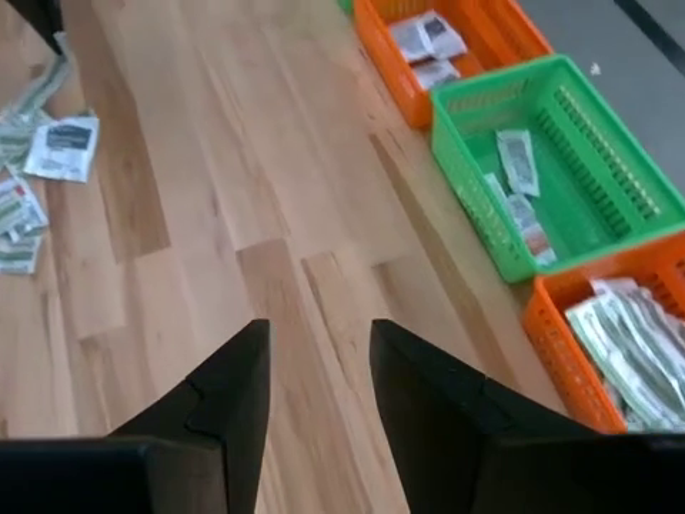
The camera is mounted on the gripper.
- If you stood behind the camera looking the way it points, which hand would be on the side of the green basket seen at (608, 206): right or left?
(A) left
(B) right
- (B)
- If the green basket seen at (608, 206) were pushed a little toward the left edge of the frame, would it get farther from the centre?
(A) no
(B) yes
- (A)
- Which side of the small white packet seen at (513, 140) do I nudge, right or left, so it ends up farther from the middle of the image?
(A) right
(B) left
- (B)
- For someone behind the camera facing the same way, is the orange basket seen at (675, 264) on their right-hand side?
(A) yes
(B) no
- (A)
